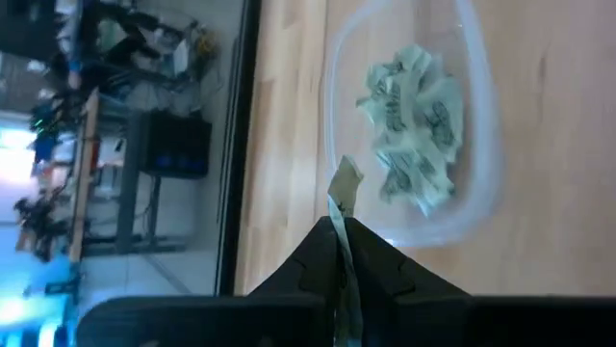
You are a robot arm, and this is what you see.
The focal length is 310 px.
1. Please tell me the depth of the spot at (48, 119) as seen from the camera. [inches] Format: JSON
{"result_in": 106.8}
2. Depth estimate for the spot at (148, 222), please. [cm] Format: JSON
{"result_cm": 291.8}
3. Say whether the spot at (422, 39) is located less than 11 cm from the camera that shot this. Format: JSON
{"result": false}
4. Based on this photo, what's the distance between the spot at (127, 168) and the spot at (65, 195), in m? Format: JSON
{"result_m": 0.760}
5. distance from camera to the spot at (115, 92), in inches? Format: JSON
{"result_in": 116.3}
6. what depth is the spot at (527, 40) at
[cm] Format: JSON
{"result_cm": 16.5}
